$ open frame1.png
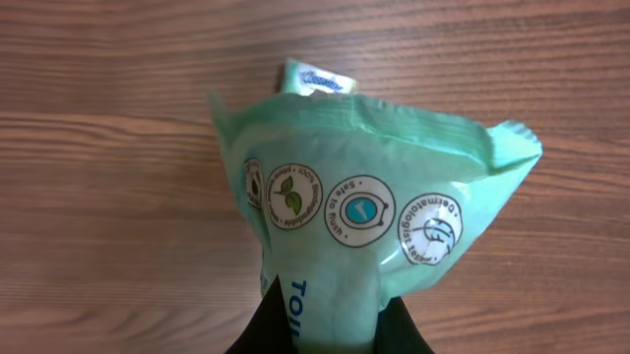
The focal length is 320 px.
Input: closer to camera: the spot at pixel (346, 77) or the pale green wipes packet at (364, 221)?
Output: The pale green wipes packet at (364, 221)
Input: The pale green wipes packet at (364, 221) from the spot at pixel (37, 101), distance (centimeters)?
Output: ~26.6 cm
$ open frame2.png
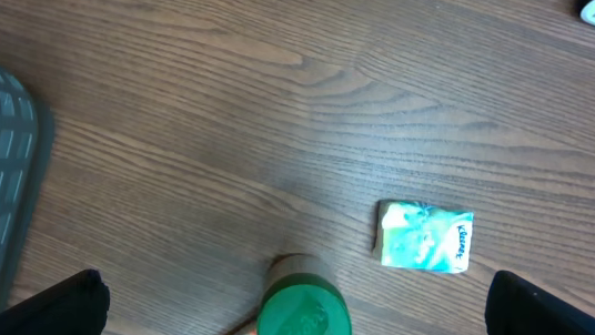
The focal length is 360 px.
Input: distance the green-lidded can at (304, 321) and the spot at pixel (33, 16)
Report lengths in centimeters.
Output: ~35.9 cm
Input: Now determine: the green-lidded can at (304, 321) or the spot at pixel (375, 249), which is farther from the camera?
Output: The spot at pixel (375, 249)
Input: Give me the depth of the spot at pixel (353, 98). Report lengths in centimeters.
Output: ~32.7 cm
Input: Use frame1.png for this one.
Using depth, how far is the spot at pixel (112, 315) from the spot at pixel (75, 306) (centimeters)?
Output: ~3.0 cm
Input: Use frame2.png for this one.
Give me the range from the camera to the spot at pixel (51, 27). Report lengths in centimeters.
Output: ~32.2 cm
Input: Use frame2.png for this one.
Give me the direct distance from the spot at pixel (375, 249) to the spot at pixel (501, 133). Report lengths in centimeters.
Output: ~15.3 cm
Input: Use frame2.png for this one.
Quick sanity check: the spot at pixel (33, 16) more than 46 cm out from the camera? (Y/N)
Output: N
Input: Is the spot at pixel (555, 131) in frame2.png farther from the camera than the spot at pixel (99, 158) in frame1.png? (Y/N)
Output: Y
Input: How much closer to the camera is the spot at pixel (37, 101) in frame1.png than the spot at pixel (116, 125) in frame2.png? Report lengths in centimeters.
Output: 9.7 cm
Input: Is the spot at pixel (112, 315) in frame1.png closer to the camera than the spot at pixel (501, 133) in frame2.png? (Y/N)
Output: Y
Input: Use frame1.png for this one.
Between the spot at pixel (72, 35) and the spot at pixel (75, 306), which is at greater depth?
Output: The spot at pixel (75, 306)
